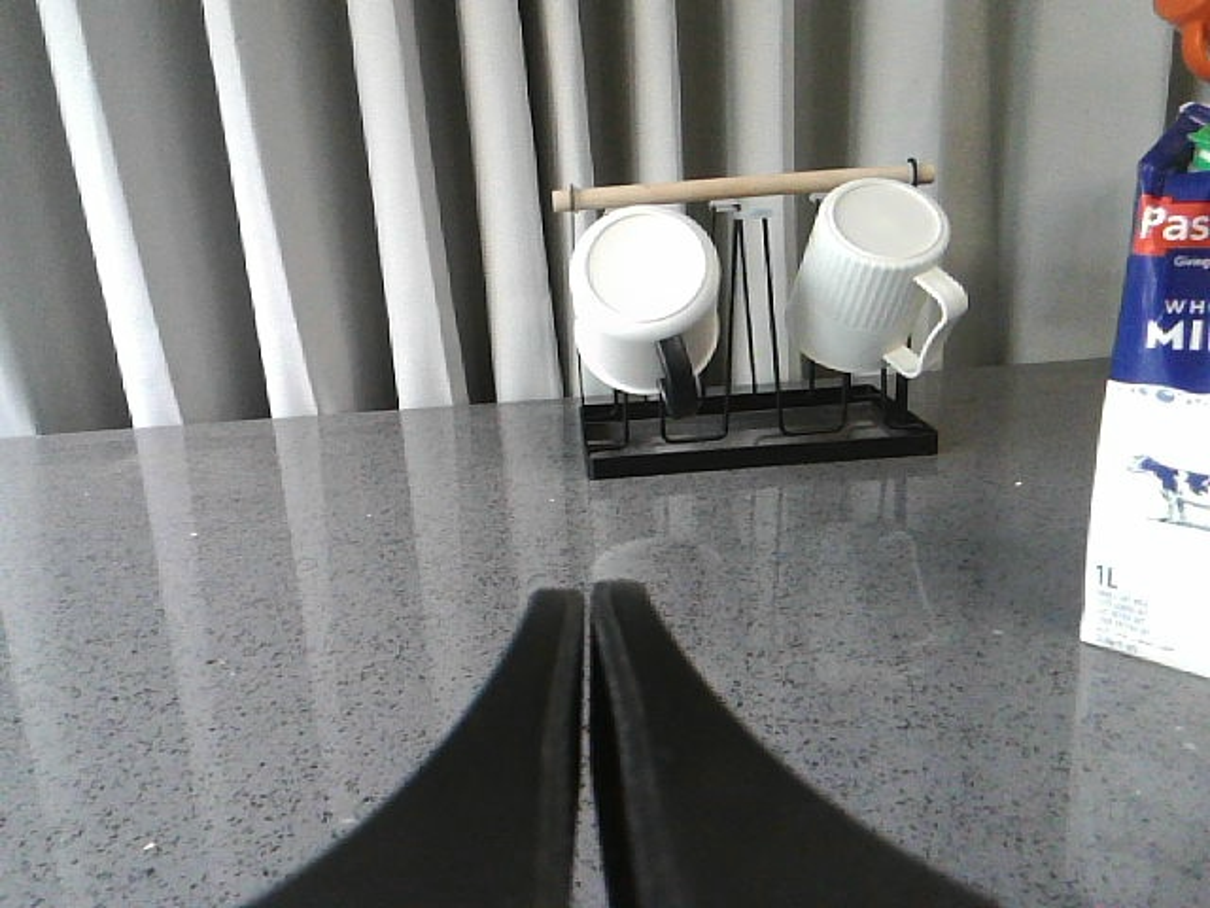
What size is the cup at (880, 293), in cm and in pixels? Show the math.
Actual size ≈ 11.8 cm
Edges: (856, 372), (914, 188)
Size in the image = sqrt((914 - 856)^2 + (372 - 188)^2) = 193 px
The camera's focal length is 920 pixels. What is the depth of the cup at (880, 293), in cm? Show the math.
Depth = focal length * actual size / size in the image = 920 * 11.8 / 193 = 56.2 cm
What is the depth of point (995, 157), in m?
0.777
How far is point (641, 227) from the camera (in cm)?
54.0
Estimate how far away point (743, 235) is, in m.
0.632
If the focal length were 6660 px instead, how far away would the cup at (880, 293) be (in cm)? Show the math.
Depth = focal length * actual size / size in the image = 6660 * 11.8 / 193 = 407.2 cm
